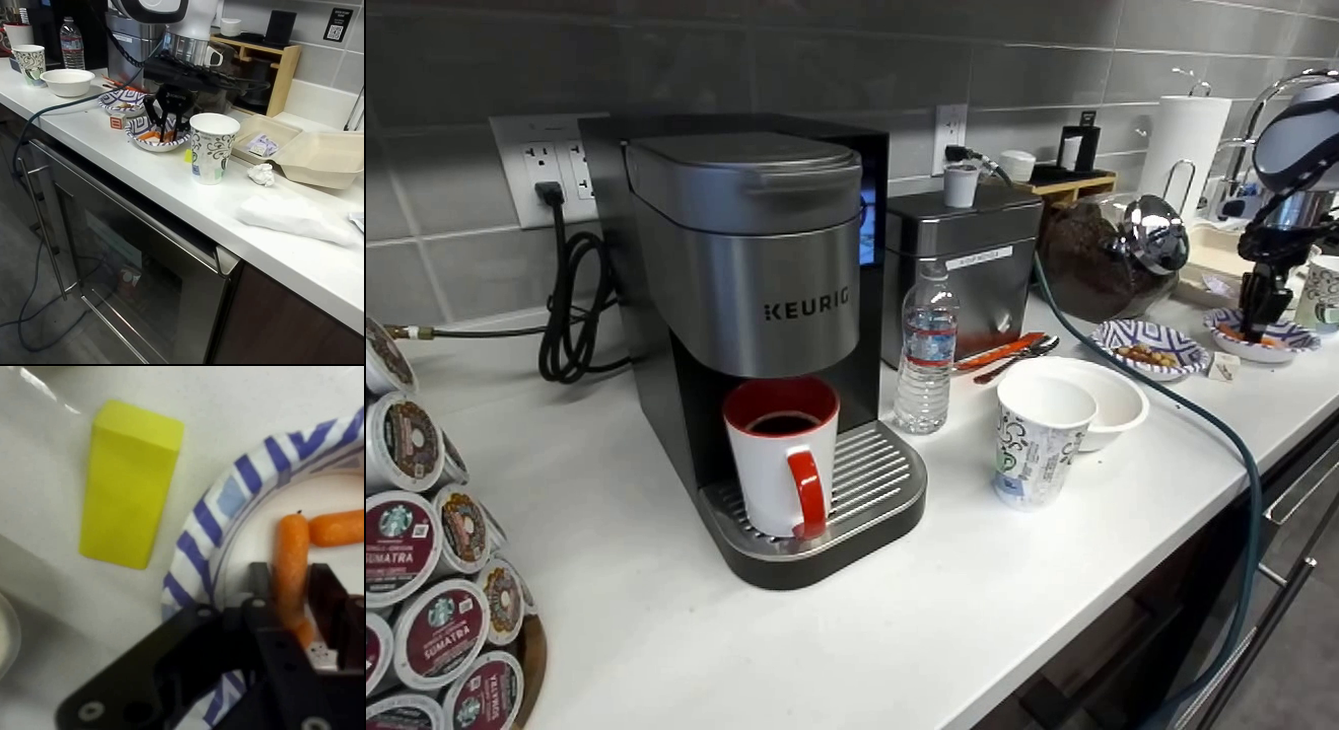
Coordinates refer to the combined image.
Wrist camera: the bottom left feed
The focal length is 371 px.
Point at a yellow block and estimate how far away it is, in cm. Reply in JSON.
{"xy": [130, 487], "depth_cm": 13.9}
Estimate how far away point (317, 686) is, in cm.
8.0
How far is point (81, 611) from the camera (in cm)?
16.9
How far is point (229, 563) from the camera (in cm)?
16.5
